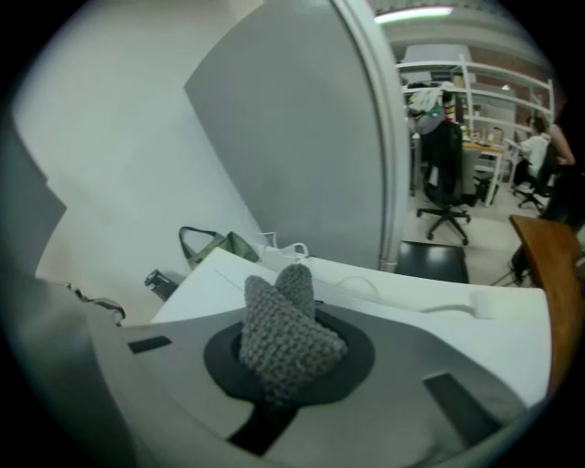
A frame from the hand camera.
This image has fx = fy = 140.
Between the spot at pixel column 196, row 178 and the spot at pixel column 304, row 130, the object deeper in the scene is the spot at pixel column 196, row 178.
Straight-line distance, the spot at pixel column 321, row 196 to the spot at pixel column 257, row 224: 373 millimetres.
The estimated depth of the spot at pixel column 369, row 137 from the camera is 243 millimetres.
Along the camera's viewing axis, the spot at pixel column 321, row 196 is 408 millimetres out.
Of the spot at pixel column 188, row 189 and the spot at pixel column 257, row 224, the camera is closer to the spot at pixel column 188, row 189.
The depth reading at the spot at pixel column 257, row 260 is 560 millimetres.
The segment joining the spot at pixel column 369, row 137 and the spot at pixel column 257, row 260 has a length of 551 millimetres.
